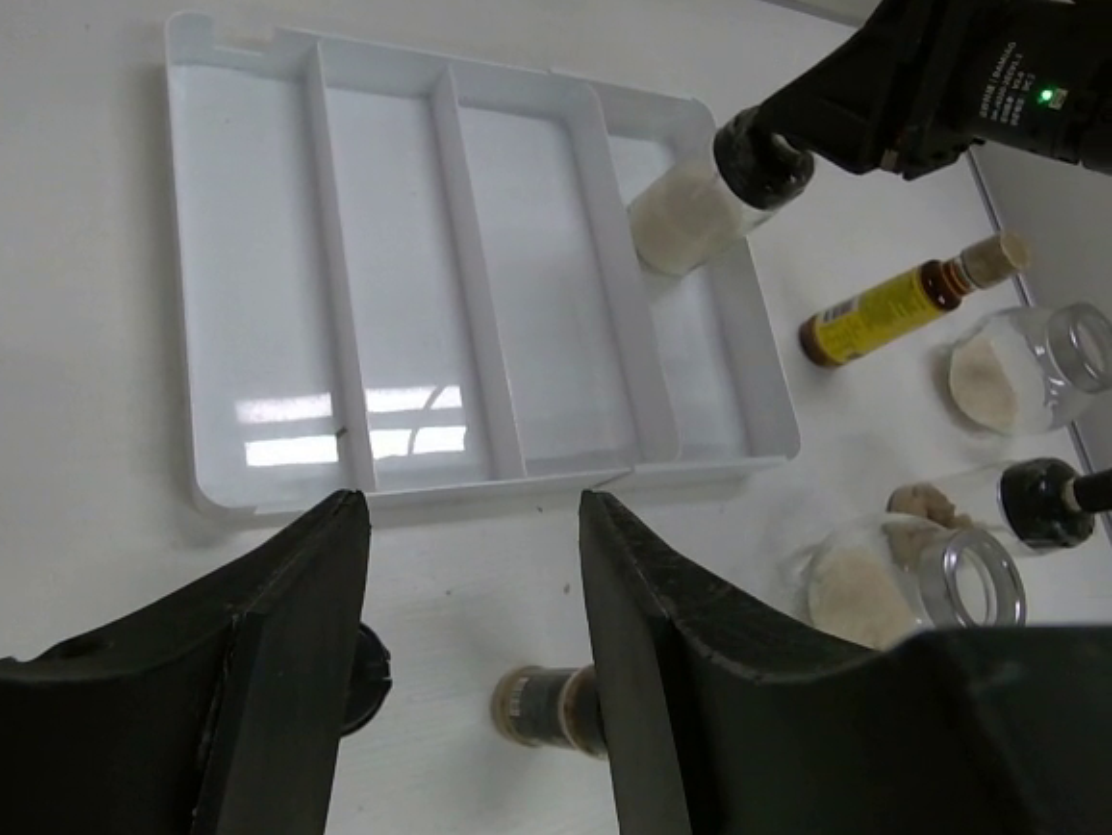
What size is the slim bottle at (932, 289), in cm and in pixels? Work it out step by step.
Real size ≈ 15.4 cm
Opposite edges: (804, 352), (1024, 246)
Size in pixels = √((1024 - 804)² + (352 - 246)²) = 244 px
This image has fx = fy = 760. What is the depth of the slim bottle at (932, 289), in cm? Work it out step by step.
Distance from the camera = focal length · real size / size in pixels = 760 · 15.4 / 244 = 48.0 cm
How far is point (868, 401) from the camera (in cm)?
58.2
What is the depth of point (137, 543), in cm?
33.5
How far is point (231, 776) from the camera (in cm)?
7.4
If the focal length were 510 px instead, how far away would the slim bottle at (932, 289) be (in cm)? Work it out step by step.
Distance from the camera = focal length · real size / size in pixels = 510 · 15.4 / 244 = 32.2 cm
